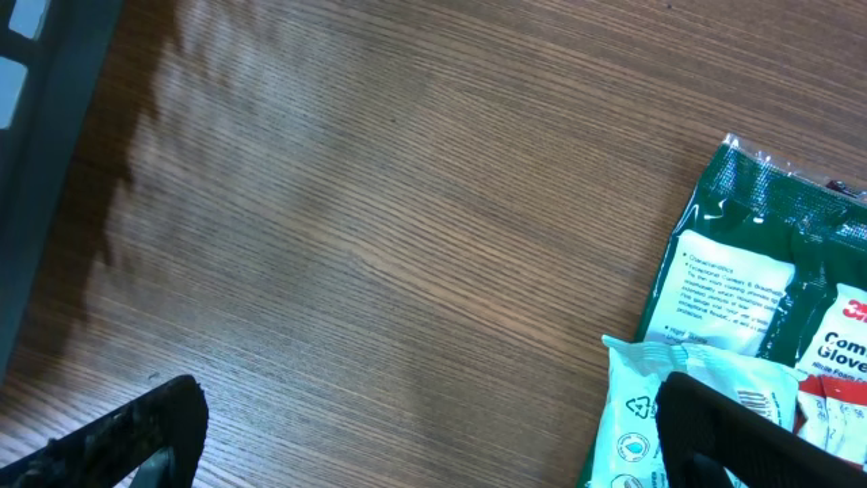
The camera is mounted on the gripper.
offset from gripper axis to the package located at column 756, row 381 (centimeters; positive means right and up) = 13.7, -6.1
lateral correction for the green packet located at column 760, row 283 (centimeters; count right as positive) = 15.0
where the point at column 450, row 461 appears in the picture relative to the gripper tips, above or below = below
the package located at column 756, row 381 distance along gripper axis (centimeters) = 7.0
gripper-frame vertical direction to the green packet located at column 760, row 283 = down
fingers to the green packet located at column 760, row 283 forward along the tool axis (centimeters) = 10.1
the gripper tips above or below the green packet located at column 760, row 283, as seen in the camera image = below
